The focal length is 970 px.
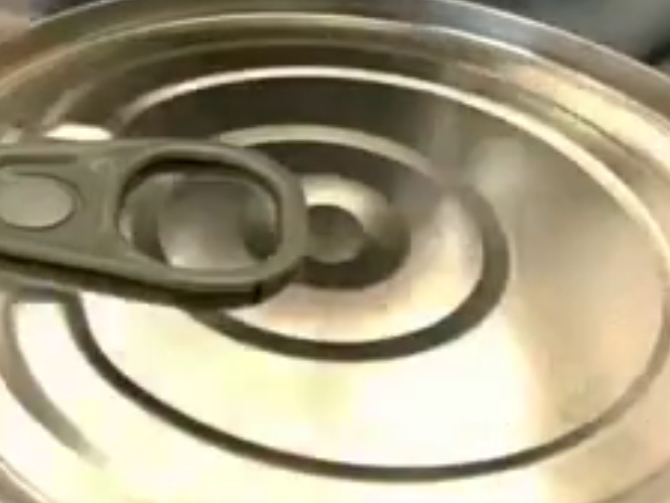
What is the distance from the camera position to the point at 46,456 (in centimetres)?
6.5

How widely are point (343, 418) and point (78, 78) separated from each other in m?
0.045

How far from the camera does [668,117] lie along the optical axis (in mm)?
100

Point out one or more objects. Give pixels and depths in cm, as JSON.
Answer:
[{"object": "gold-lidded tin", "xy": [370, 305], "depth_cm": 8.1}]

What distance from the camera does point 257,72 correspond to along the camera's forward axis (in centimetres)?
10.0

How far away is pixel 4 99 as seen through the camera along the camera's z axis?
90mm

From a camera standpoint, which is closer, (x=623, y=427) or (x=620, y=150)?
(x=623, y=427)

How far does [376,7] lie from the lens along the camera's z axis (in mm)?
108

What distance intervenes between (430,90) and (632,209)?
0.075 feet

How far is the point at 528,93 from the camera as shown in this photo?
0.101 m

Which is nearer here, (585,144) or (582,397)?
(582,397)

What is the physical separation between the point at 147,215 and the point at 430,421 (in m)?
0.030

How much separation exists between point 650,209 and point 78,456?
0.056 meters

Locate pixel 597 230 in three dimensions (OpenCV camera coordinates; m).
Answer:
(0.023, -0.002, 0.089)

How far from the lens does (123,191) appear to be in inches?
3.29

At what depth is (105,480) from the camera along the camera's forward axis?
0.064m

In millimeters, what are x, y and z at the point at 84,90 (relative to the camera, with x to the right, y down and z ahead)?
(-25, -16, 94)
